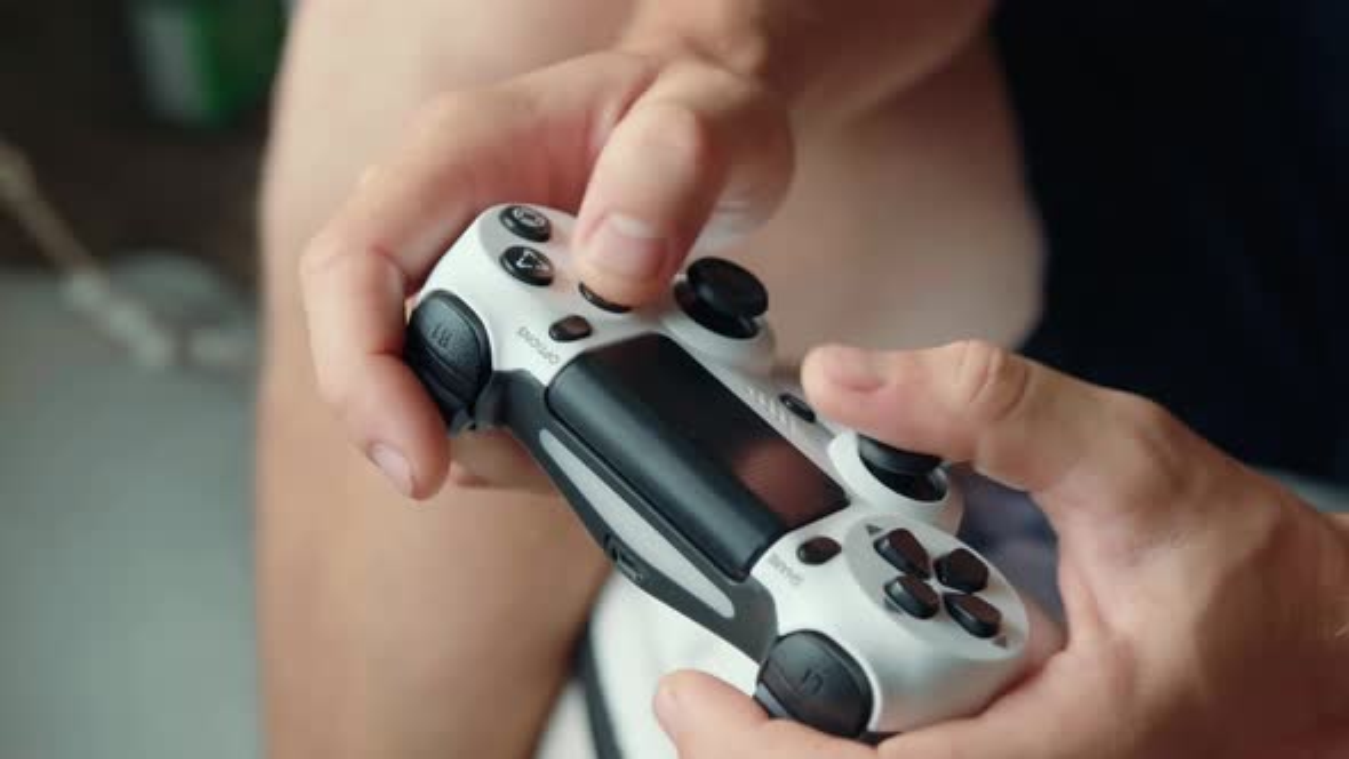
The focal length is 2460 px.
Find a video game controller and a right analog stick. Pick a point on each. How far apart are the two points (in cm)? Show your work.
Video game controller: pixel (721, 481), depth ≈ 45.9 cm
Right analog stick: pixel (723, 298), depth ≈ 49.2 cm
Offset across the image ≈ 3.5 cm
Depth offset = 49.2 - 45.9 = 3.3 cm
Distance = √(offset across the image² + depth offset²) = √(3.5² + 3.3²) = 4.8 cm
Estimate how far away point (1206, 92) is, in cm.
65.6
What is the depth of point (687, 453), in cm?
46.2
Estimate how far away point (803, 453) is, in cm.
47.0
